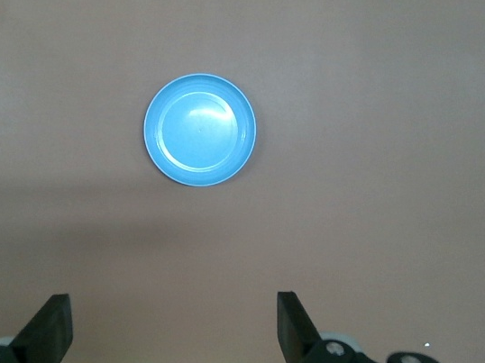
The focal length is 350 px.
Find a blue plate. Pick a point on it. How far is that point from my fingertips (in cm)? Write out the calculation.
Where the fingertips would meet: at (175, 297), depth ≈ 16.4 cm
Blue plate: at (199, 120), depth ≈ 62.9 cm
Forward = object depth − fingertip depth = 62.9 − 16.4 = 46.5 cm
Right of the fingertips ≈ 1.2 cm
Down from the fingertips ≈ -15.1 cm
Total distance = √(forward² + right² + down²) = √(46.5² + 1.2² + (-15.1)²) = 48.9 cm
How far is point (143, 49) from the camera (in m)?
0.619
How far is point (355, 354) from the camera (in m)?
0.102
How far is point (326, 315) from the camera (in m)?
0.676
